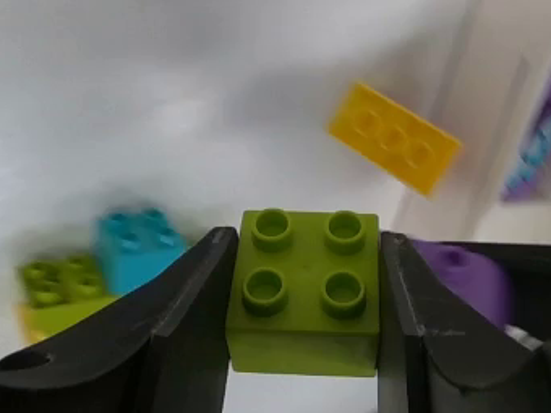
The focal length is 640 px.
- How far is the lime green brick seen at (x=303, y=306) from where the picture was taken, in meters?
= 0.132
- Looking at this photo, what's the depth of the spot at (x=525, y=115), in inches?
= 11.8
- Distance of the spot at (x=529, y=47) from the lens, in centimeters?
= 29.7
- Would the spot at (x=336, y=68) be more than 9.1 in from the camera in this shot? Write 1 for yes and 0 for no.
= 1
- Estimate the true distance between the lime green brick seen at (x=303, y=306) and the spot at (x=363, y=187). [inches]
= 9.1
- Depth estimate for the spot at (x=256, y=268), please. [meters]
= 0.140
